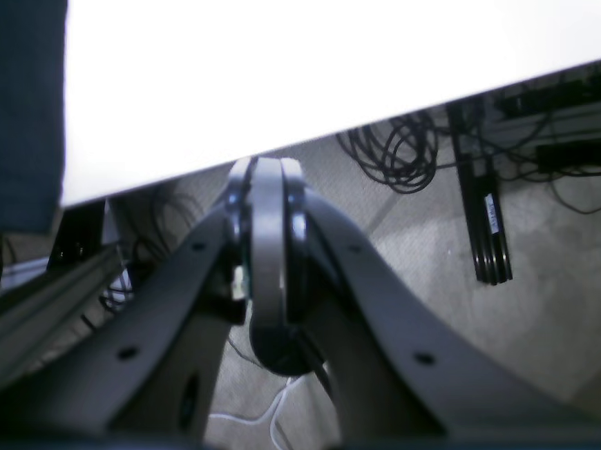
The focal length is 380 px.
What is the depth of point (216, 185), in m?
0.867
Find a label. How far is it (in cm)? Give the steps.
Pixel: (489, 197)
Edges: (488, 195), (495, 233)
Size in pixels = √((495 − 488)² + (233 − 195)²) = 39 px
Actual size ≈ 10.5 cm
Depth = focal length × actual size / size in pixels = 380 × 10.5 / 39 = 102.3 cm
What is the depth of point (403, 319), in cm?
6.2
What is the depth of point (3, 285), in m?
0.787
